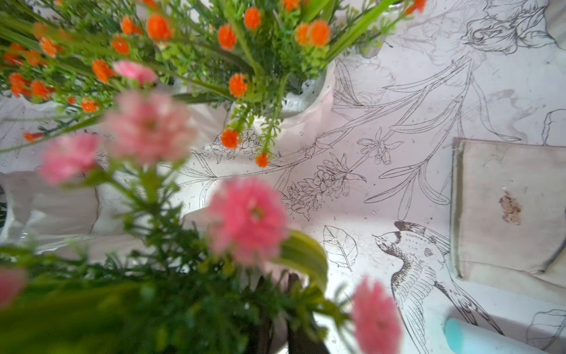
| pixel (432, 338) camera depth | 19 centimetres. |
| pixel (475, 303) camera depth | 19 centimetres. |
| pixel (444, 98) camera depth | 22 centimetres. |
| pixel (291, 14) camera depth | 9 centimetres. |
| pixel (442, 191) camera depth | 21 centimetres. |
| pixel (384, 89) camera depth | 23 centimetres. |
